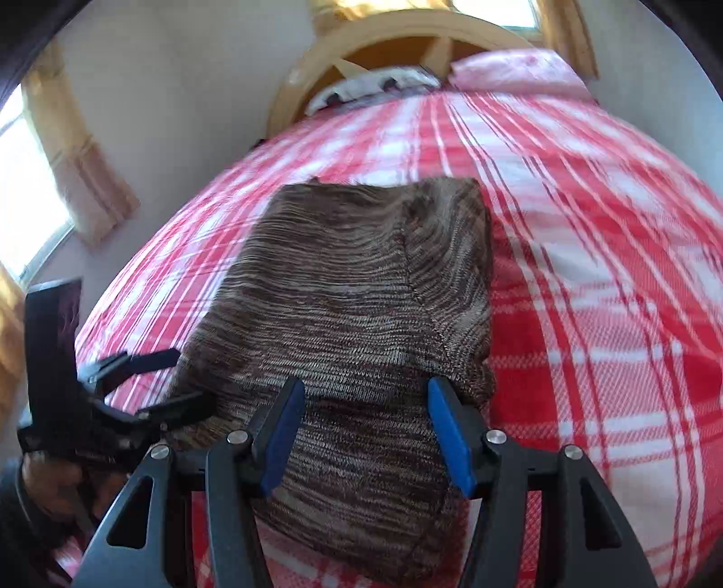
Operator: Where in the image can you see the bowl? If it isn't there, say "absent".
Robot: absent
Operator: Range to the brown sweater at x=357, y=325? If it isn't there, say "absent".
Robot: Estimated at 14.2 centimeters.
